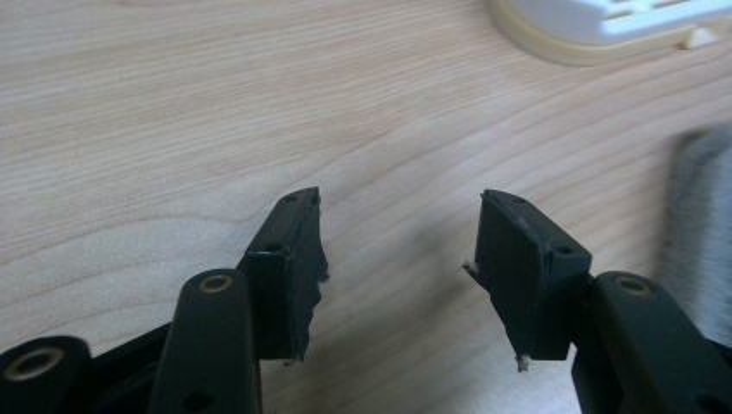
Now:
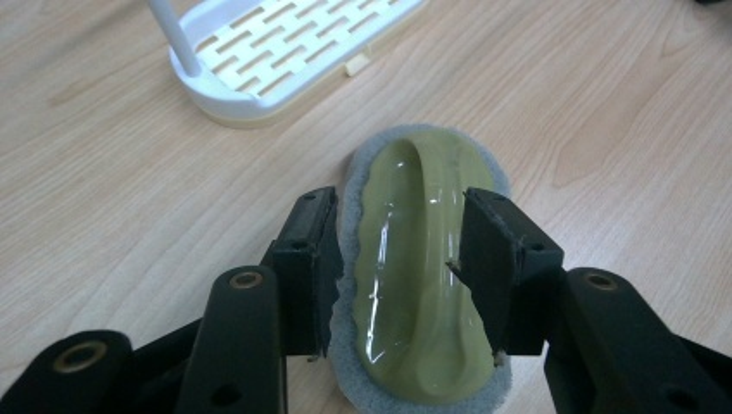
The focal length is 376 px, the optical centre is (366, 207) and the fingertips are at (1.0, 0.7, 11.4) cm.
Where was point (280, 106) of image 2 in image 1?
[614, 42]
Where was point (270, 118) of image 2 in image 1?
[590, 53]
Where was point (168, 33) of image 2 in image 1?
out of view
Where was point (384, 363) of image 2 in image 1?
out of view
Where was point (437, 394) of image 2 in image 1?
out of view
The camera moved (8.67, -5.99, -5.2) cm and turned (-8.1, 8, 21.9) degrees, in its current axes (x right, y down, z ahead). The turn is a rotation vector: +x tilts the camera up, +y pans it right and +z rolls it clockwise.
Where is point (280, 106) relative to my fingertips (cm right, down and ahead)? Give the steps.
In image 1: (614, 42)
Lens distortion: small
Without the rotation = (614, 42) rotated by (8.1, -8, -21.9) degrees = (475, -86)
Shift in x = 475 - 280 = 195 px
Pixels from centre = 475 - 366 = 109 px
Depth = (focal length * move right - pixels from centre * move ahead) / shift = (376 * 8.67 - 109 * (-5.2)) / 195 = (3259.92 - (-566.8)) / 195 = 3826.72 / 195 = 19.6 cm
Right of the camera = (x - centre x) * depth / focal length = (280 - 366) * 19.6 / 376 = -4.5 cm
Down from the camera = (y - centre y) * depth / focal length = (106 - 207) * 19.6 / 376 = -5.3 cm
Offset = (right, down, depth) - fingertips = (-4.5, -5.3, 19.6) - (1.0, 0.7, 11.4) = (-5.5, -6.0, 8.2) cm
Would closing now pinch that exact spot? no
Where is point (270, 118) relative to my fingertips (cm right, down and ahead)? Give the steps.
In image 1: (590, 53)
Lens distortion: small
Without the rotation = (590, 53) rotated by (8.1, -8, -21.9) degrees = (457, -67)
Shift in x = 457 - 270 = 187 px
Pixels from centre = 457 - 366 = 91 px
Depth = (focal length * move right - pixels from centre * move ahead) / shift = (376 * 8.67 - 91 * (-5.2)) / 187 = (3259.92 - (-473.2)) / 187 = 3733.12 / 187 = 20.0 cm
Right of the camera = (x - centre x) * depth / focal length = (270 - 366) * 20.0 / 376 = -5.1 cm
Down from the camera = (y - centre y) * depth / focal length = (118 - 207) * 20.0 / 376 = -4.7 cm
Offset = (right, down, depth) - fingertips = (-5.1, -4.7, 20.0) - (1.0, 0.7, 11.4) = (-6.1, -5.4, 8.6) cm
Would closing now pinch that exact spot? no
